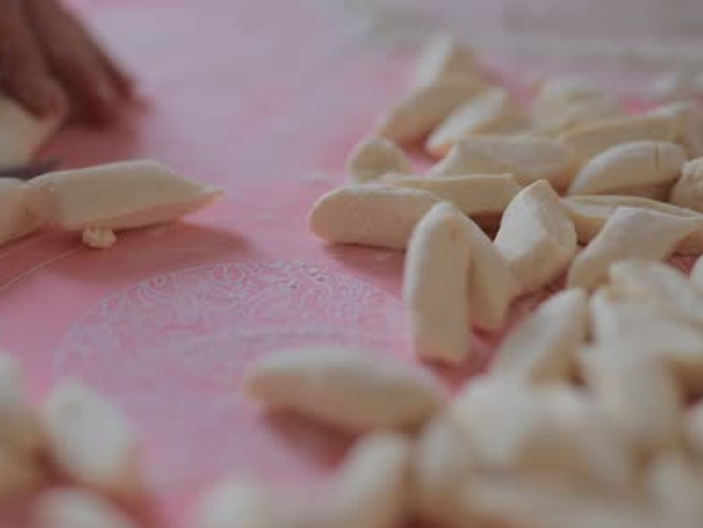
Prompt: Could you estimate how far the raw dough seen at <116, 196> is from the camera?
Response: 36.0 centimeters

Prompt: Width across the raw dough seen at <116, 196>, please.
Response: 1.8 centimeters

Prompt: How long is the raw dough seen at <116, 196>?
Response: 5.0 centimeters

